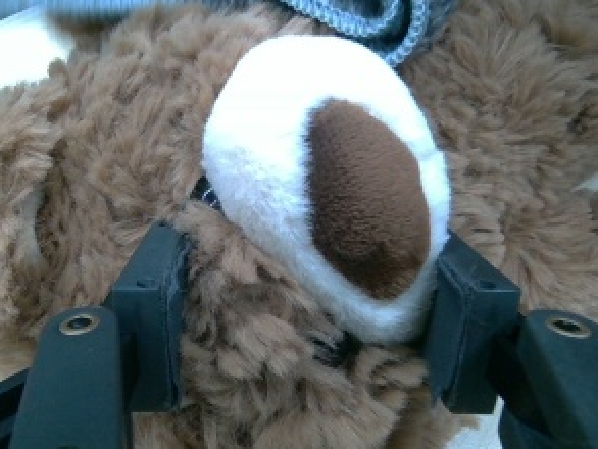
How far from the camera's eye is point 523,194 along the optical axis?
0.587ft

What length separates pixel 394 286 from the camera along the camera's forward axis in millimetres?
88

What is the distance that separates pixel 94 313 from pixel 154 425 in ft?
0.172

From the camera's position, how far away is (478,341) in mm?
79

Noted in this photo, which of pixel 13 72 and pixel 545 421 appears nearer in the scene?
pixel 545 421

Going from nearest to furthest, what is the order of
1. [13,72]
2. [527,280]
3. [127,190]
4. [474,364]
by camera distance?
[474,364] → [127,190] → [527,280] → [13,72]

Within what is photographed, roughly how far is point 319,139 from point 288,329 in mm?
38

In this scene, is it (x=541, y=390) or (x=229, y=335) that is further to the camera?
(x=229, y=335)

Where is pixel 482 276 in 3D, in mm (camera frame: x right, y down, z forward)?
(32, 9, 82)

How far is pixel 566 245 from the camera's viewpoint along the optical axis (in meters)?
0.176

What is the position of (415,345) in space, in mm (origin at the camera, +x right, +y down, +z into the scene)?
(24, 25, 95)

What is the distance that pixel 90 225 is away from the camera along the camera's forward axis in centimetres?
11.8

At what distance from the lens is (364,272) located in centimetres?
8.7

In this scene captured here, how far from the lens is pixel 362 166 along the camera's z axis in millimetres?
88

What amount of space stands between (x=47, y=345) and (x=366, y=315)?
0.057 metres

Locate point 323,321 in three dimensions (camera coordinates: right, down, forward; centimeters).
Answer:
(0.5, 2.0, 9.1)

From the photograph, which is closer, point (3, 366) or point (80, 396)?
point (80, 396)

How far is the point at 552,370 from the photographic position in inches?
2.43

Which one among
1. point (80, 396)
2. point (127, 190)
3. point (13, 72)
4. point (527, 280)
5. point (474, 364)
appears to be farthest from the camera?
point (13, 72)

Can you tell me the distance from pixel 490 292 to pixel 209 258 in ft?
0.173

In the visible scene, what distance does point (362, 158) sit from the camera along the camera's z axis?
89 mm

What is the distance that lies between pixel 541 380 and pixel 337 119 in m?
0.057

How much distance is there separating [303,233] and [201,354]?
0.105 feet
